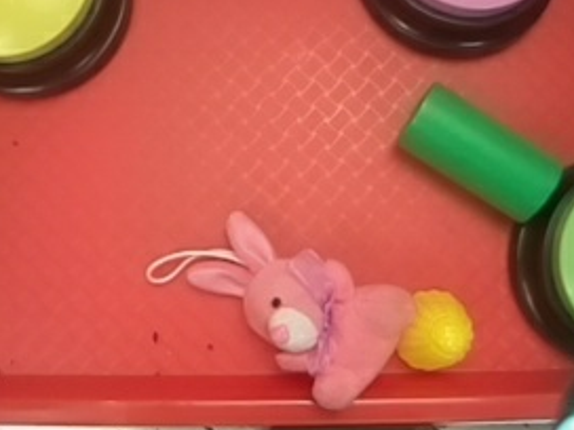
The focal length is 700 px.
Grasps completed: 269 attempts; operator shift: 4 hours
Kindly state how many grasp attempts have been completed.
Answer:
269 attempts
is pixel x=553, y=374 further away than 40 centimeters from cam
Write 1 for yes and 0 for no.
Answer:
0
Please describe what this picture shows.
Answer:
The picture shows a pink plush bunny, a green cylinder, a small yellow textured object and several round coloured buttons with black bases on a red surface.
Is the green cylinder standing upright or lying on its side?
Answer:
The green cylinder is lying on its side.
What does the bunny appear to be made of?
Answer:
The bunny appears to be made of soft plush fabric.
